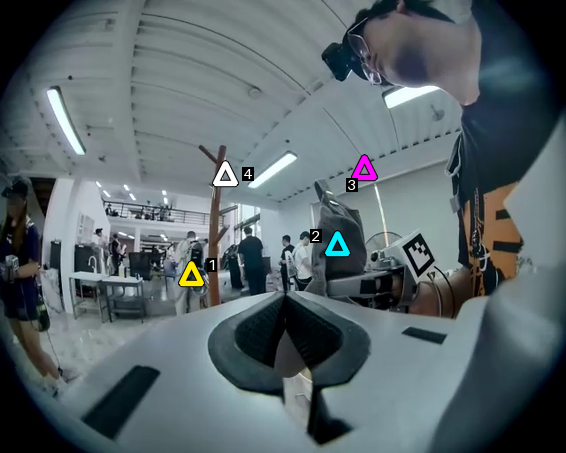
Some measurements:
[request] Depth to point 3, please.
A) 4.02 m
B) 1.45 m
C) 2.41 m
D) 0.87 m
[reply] C) 2.41 m
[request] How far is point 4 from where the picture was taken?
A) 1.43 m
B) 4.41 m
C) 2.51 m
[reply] C) 2.51 m
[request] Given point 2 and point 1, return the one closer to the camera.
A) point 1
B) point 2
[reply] B) point 2
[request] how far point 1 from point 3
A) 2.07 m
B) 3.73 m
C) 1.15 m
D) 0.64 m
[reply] B) 3.73 m
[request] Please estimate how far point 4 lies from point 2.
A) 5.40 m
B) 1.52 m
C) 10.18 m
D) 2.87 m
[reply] D) 2.87 m
